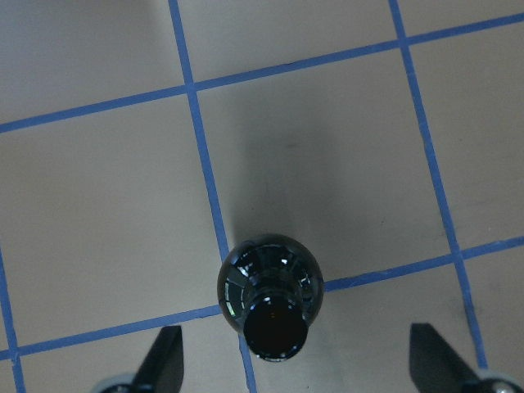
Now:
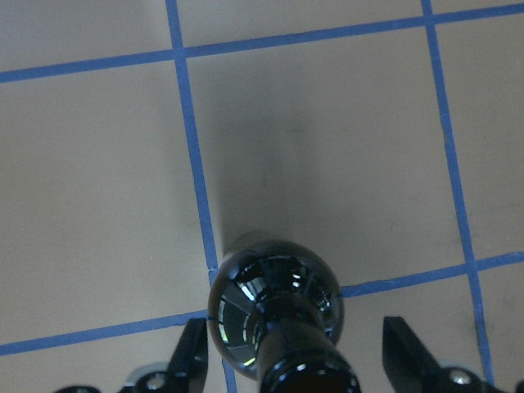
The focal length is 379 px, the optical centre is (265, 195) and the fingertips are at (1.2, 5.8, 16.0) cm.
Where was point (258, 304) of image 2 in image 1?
[250, 277]
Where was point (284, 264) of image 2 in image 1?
[275, 251]
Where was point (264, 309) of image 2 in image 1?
[256, 283]
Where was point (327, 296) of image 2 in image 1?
[309, 276]
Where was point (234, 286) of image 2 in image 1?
[235, 269]
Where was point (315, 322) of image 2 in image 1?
[294, 292]
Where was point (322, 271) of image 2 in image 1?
[307, 256]
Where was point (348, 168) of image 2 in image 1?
[340, 174]
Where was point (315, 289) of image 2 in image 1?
[299, 270]
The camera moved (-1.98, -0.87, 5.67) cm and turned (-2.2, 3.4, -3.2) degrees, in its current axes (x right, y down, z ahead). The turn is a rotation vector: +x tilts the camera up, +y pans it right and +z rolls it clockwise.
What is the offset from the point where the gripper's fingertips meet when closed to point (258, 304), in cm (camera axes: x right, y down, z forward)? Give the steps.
Match in image 1: (250, 277)
Lens distortion: small
Corrected for the turn = (250, 277) rotated by (2.2, -3.4, 3.2) degrees = (223, 261)
Disparity in y = 261 - 304 = -43 px
Pixels from centre = 261 - 195 = 66 px
Depth = (focal length * move down - pixels from centre * move ahead) / disparity = (379 * (-0.87) - 66 * 5.67) / (-43) = (-329.73 - 374.22) / (-43) = -703.95 / (-43) = 16.4 cm
Right of the camera = (x - centre x) * depth / focal length = (258 - 265) * 16.4 / 379 = -0.3 cm
Down from the camera = (y - centre y) * depth / focal length = (304 - 195) * 16.4 / 379 = 4.7 cm
Offset = (right, down, depth) - fingertips = (-0.3, 4.7, 16.4) - (1.2, 5.8, 16.0) = (-1.5, -1.1, 0.4) cm
Between the fingers? maybe
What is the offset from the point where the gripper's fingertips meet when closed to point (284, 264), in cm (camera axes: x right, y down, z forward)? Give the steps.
Match in image 1: (275, 251)
Lens distortion: small
Corrected for the turn = (275, 251) rotated by (2.2, -3.4, 3.2) degrees = (250, 236)
Disparity in x = 250 - 284 = -34 px
Pixels from centre = 250 - 265 = -15 px
Depth = (focal length * move right - pixels from centre * move ahead) / disparity = (379 * (-1.98) - (-15) * 5.67) / (-34) = (-750.42 - (-85.05)) / (-34) = -665.37 / (-34) = 19.6 cm
Right of the camera = (x - centre x) * depth / focal length = (284 - 265) * 19.6 / 379 = 1.0 cm
Down from the camera = (y - centre y) * depth / focal length = (264 - 195) * 19.6 / 379 = 3.6 cm
Offset = (right, down, depth) - fingertips = (1.0, 3.6, 19.6) - (1.2, 5.8, 16.0) = (-0.2, -2.2, 3.6) cm
Between the fingers? no
